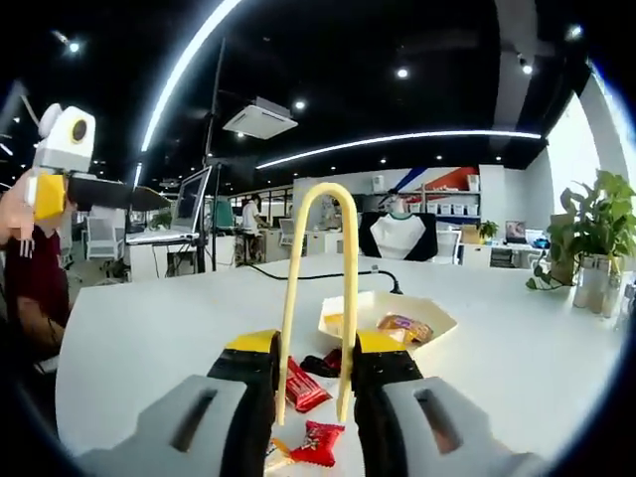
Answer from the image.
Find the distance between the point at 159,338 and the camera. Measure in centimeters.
20.6 centimeters
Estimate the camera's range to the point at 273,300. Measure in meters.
0.418 meters
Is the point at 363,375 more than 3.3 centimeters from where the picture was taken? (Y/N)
Y
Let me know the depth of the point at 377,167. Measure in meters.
5.153 meters
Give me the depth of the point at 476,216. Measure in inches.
136.7 inches
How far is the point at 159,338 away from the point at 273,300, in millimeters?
249 millimeters
